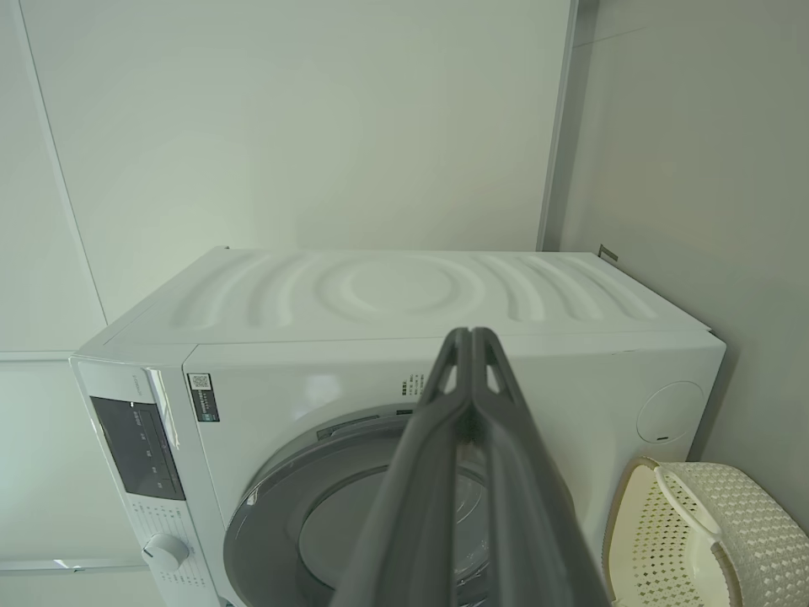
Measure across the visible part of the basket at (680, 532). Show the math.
Actual size ≈ 22.8 cm
Edges: (606, 532), (803, 532)
Size in pixels = 803 - 606 = 197 px
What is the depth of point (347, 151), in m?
0.92
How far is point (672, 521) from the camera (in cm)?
54.8
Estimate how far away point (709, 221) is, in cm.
58.0
